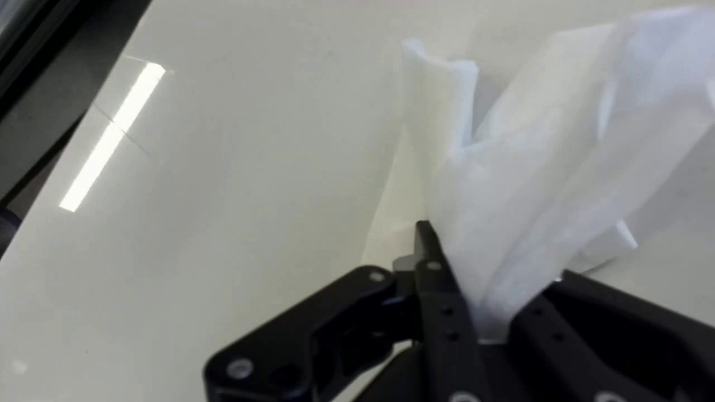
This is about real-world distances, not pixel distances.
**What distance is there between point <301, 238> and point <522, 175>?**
11.9 cm.

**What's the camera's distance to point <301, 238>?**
21.2 cm.

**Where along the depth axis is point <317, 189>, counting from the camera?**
20.1 cm.

